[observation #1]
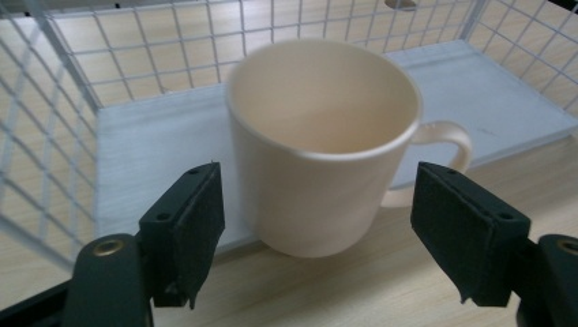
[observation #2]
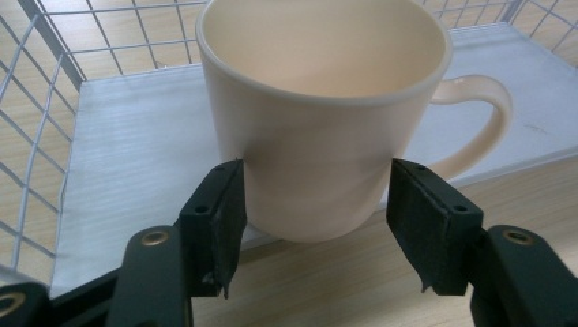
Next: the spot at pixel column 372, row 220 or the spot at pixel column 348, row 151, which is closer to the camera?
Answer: the spot at pixel column 348, row 151
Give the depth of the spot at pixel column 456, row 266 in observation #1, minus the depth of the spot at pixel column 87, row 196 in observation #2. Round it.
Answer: -8 cm
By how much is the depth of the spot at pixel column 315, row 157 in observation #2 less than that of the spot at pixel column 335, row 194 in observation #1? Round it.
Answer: 4 cm
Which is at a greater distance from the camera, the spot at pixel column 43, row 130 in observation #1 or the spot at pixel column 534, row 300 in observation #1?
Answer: the spot at pixel column 43, row 130 in observation #1
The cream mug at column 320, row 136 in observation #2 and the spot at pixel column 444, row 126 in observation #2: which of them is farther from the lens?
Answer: the spot at pixel column 444, row 126 in observation #2
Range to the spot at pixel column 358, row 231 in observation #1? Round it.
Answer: 17 cm
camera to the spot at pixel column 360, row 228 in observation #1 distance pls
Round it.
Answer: 17 cm
